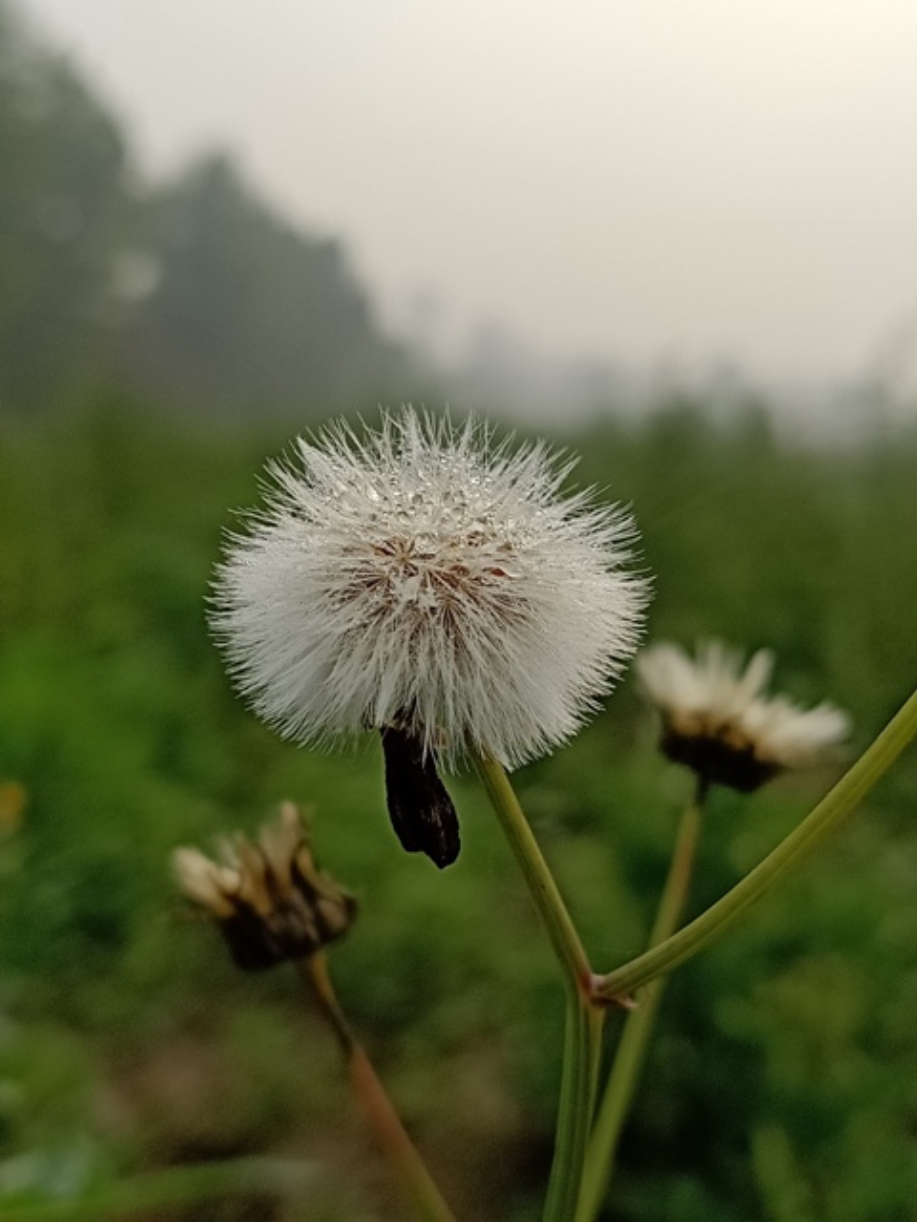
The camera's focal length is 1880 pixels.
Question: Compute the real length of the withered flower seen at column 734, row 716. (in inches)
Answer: 0.7 in.

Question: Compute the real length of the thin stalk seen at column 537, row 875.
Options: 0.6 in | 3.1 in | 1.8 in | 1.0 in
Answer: 0.6 in

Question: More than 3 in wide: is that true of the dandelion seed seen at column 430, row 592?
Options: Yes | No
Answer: No

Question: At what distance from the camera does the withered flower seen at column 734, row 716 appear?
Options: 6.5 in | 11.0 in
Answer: 6.5 in

